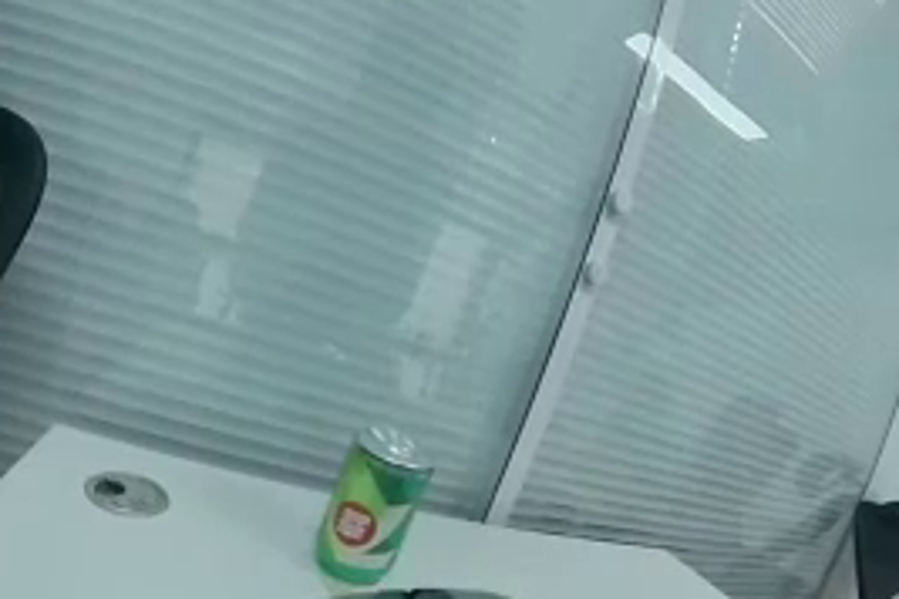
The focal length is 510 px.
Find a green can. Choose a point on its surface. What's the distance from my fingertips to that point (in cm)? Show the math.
Where the fingertips would meet: pixel (452, 583), depth ≈ 11.0 cm
Green can: pixel (382, 489), depth ≈ 35.1 cm
Forward = object depth - fingertip depth = 35.1 - 11.0 = 24.1 cm
Right of the fingertips ≈ -3.3 cm
Down from the fingertips ≈ 4.5 cm
Distance = √(forward² + right² + down²) = √(24.1² + (-3.3)² + 4.5²) = 24.7 cm
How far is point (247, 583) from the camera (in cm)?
32.0
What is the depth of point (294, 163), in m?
0.498
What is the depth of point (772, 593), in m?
0.970
